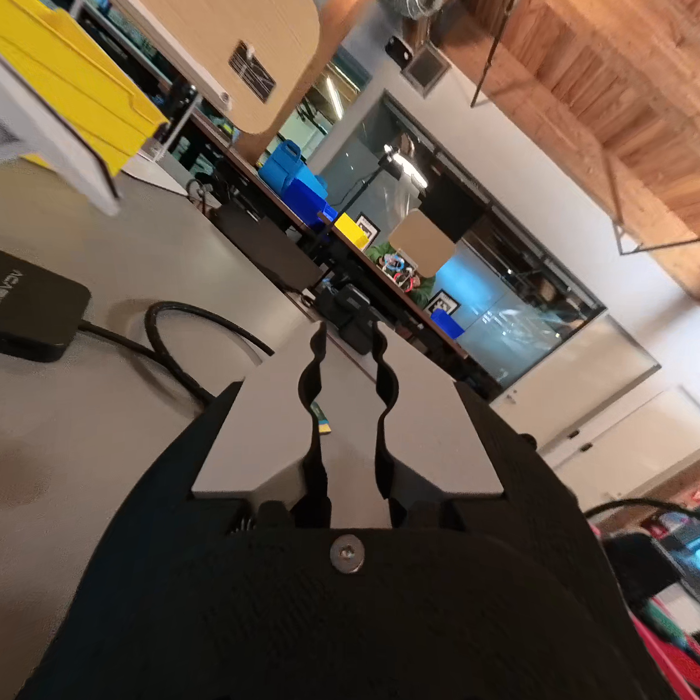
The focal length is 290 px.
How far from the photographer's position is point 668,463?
3.72 metres

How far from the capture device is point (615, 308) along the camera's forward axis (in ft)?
11.44

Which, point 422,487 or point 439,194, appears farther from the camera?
point 439,194

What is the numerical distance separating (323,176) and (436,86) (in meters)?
1.60

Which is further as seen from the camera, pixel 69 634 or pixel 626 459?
pixel 626 459

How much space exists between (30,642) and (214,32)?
25.74 inches

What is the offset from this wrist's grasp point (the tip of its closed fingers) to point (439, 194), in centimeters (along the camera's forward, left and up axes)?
(135.7, -46.2, 78.8)

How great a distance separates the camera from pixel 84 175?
0.14 m

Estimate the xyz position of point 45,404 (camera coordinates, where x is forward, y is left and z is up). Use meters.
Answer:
(0.130, 0.135, -0.024)

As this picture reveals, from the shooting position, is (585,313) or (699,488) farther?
(585,313)

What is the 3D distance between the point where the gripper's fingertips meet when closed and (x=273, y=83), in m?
0.57

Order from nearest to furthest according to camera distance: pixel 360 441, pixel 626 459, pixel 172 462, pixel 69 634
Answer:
pixel 69 634, pixel 172 462, pixel 360 441, pixel 626 459

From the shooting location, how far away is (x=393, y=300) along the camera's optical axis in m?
1.82

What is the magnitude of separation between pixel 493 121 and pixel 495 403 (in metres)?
3.37

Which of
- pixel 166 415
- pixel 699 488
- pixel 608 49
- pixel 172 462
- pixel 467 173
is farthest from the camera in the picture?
pixel 467 173

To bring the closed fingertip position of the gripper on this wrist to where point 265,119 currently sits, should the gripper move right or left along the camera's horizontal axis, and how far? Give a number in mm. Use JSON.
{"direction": "left", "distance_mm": 145}

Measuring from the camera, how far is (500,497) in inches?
2.47

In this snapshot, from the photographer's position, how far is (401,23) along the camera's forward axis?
10.656ft

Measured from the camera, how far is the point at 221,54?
1.451 ft

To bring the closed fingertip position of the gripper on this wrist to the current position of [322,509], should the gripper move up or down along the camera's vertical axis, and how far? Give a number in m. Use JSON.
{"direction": "down", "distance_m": 0.124}

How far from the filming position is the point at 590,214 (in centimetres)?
334.8

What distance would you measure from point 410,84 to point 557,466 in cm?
511.8

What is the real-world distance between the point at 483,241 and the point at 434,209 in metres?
2.49

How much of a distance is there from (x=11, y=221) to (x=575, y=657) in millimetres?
321

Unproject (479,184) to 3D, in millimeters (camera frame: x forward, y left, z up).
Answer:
(3509, -1553, 1976)

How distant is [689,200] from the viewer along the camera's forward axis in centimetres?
289.9

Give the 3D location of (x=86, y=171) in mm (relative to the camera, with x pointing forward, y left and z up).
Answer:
(138, 124, 84)
